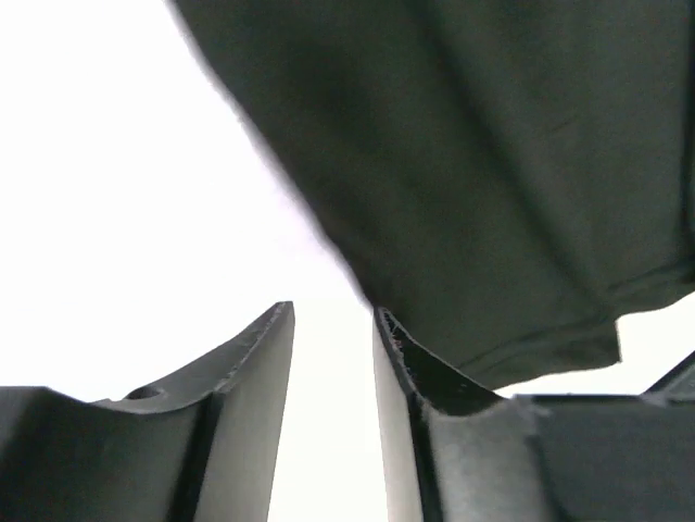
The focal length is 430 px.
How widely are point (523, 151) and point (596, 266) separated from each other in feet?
0.195

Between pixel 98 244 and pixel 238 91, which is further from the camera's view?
pixel 98 244

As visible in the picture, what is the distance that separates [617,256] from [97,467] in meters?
0.177

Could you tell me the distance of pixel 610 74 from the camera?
12.5 cm

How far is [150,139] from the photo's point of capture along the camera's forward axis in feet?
0.403

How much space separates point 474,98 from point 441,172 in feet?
0.081

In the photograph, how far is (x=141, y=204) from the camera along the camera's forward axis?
5.31 inches

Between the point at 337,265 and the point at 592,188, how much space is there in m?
0.093

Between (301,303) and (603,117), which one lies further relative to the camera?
(301,303)

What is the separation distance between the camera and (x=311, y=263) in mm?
152

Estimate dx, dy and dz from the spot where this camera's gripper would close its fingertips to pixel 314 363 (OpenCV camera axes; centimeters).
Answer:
(-0.8, 2.5, 3.3)

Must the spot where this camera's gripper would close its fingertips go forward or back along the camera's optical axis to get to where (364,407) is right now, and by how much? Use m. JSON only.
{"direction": "forward", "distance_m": 0.053}

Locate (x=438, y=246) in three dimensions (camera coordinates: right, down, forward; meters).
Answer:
(0.034, -0.007, 0.155)

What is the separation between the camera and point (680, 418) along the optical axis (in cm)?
3.2

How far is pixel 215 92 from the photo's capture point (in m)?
0.116

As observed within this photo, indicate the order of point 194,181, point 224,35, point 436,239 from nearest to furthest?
point 224,35 → point 194,181 → point 436,239

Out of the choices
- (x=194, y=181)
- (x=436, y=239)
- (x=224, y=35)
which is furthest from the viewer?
(x=436, y=239)

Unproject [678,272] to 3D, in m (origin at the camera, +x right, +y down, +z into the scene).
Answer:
(0.129, 0.002, 0.163)

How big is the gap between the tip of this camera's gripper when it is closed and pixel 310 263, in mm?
20

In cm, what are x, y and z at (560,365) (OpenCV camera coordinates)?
(9.6, 4.5, 19.0)

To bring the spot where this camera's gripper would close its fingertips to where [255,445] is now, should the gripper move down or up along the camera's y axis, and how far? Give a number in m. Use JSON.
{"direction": "down", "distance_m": 0.024}

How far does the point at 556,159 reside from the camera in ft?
0.453

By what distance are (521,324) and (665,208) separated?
2.60 inches

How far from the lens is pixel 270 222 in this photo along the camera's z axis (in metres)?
0.141

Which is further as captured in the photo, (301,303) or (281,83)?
(301,303)

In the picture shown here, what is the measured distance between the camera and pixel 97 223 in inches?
5.43

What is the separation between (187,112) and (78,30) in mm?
31
